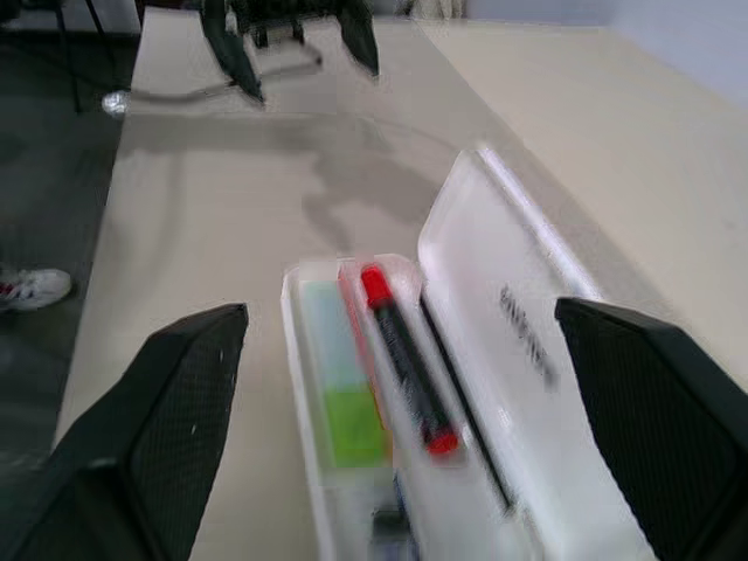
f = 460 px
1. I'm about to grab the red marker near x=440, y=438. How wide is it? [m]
0.015 m
